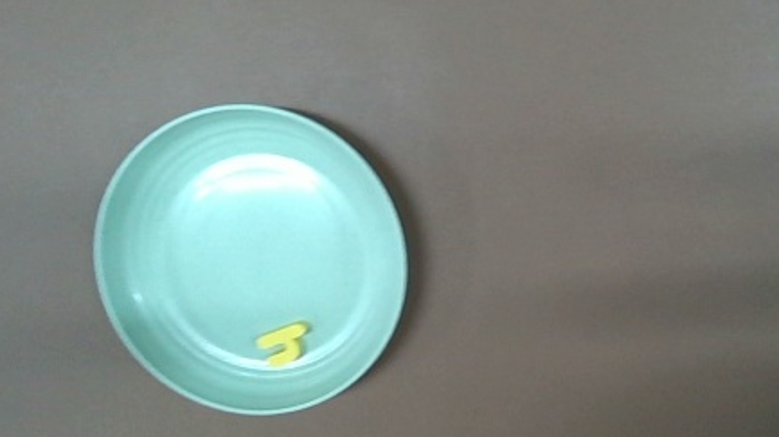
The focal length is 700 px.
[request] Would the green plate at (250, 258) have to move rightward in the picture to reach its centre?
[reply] yes
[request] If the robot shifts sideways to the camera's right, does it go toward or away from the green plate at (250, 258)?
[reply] away from
